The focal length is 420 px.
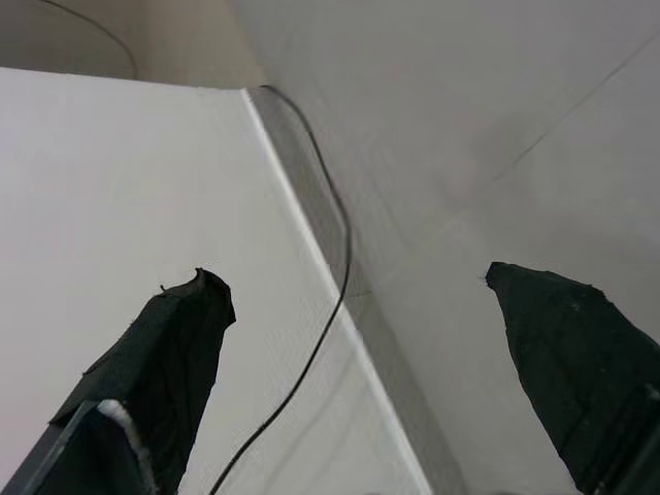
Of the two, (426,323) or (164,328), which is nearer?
(164,328)

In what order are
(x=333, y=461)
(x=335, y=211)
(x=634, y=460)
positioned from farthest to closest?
(x=335, y=211) → (x=333, y=461) → (x=634, y=460)

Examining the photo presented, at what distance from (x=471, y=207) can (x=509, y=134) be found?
0.11m

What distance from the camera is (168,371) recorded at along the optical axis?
0.234 feet

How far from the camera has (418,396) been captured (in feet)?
2.35

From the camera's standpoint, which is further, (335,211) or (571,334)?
(335,211)

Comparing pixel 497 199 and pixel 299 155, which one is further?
pixel 299 155

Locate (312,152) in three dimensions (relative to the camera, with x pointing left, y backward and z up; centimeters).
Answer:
(4.4, -81.8, 18.5)

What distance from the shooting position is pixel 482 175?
602mm

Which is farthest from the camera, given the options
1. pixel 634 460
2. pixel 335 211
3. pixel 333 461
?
pixel 335 211

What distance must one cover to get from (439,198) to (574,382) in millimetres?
617

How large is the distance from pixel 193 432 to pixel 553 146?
555mm

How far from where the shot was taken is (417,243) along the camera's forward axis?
2.353ft

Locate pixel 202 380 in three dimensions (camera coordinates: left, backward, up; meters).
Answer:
(0.027, -0.085, -0.026)

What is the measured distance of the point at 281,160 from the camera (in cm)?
81.4

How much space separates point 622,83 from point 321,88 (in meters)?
0.53

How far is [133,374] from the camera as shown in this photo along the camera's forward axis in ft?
0.21

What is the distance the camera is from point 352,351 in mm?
687

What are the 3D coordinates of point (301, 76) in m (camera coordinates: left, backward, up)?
(0.072, -0.885, 0.358)

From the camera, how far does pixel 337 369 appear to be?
655 mm

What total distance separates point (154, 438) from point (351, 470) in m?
0.58

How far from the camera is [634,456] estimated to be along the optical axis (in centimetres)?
6.4
